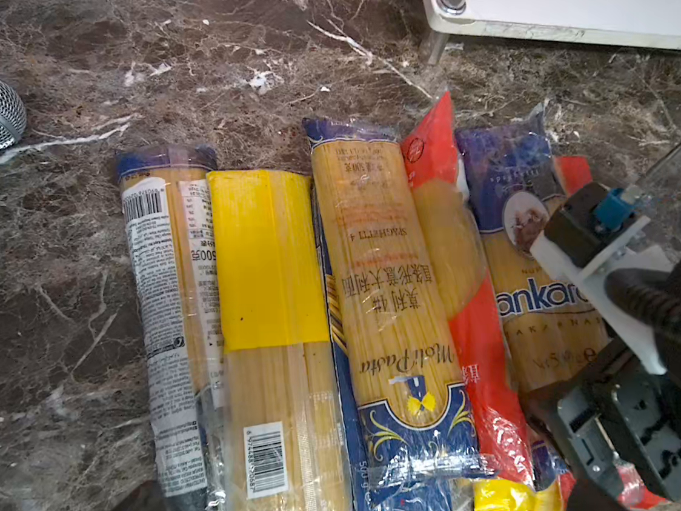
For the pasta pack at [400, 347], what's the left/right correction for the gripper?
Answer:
Right 28 millimetres.
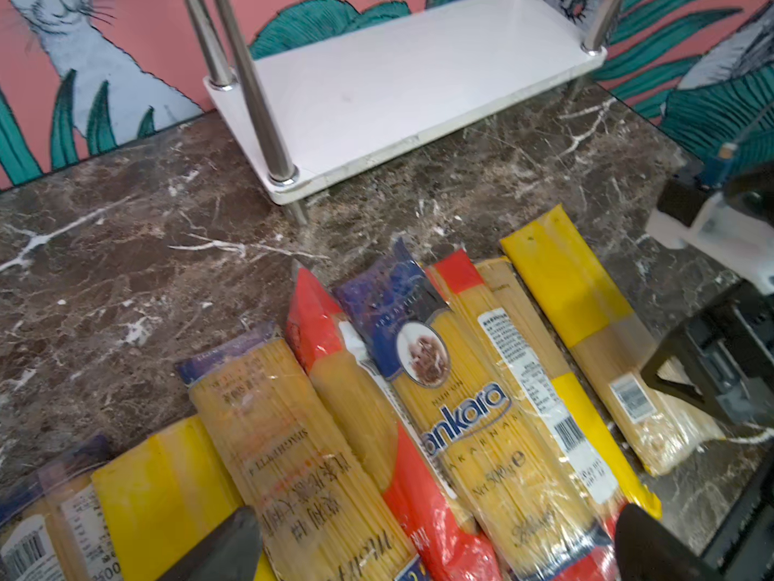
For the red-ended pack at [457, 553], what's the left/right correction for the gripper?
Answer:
Right 18 millimetres.
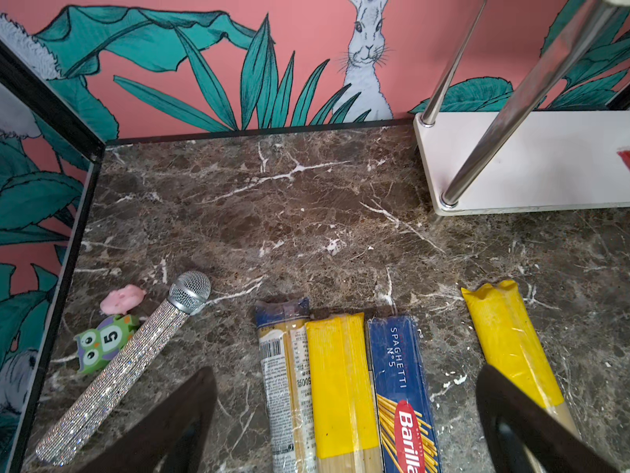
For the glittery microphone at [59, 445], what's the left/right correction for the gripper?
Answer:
Left 312 millimetres.
